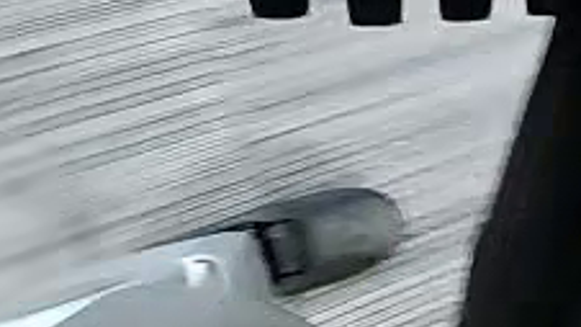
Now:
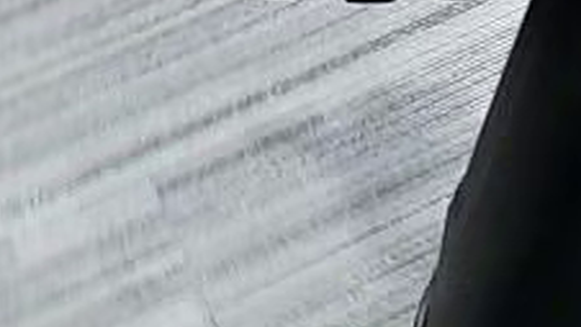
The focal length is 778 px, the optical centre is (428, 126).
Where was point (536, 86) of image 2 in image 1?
on the gripper
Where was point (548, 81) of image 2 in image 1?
on the gripper
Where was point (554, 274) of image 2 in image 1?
on the gripper
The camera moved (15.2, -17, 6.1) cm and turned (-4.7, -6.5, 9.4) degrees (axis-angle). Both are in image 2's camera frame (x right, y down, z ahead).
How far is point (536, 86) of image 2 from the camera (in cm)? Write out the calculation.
Same point in image 1: it moves with the camera, so can't triangulate
Estimated depth ≈ 6.6 cm
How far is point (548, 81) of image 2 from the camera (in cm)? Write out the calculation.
Same point in image 1: it moves with the camera, so can't triangulate
Estimated depth ≈ 6.4 cm
